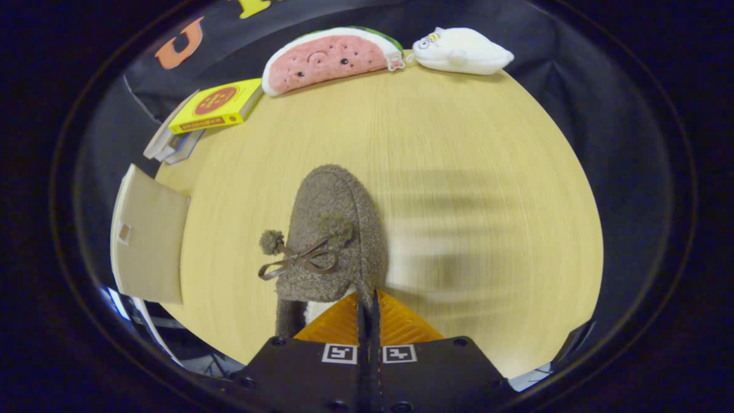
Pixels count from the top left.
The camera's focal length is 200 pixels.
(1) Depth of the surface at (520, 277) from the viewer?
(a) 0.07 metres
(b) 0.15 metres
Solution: b
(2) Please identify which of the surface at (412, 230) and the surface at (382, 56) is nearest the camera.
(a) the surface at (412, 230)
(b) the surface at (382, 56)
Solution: a
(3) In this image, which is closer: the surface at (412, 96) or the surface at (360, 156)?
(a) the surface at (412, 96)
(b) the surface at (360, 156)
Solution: b
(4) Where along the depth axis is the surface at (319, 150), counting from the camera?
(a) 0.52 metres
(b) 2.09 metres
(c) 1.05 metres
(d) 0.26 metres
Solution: d
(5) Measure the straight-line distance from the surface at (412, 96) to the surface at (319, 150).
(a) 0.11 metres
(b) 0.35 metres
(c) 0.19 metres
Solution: c
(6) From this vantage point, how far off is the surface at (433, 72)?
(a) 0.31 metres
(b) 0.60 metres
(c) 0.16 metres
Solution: a
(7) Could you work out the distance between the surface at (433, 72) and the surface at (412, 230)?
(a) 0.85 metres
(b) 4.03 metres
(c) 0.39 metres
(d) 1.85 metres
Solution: c
